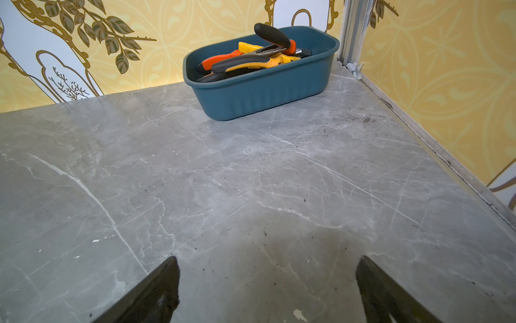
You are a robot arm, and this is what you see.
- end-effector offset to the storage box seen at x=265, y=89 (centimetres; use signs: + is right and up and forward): (0.1, 5.7, 22.8)
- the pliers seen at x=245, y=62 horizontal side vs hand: left
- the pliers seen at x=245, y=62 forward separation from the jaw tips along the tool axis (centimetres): 24.7
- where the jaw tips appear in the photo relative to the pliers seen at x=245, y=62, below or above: below
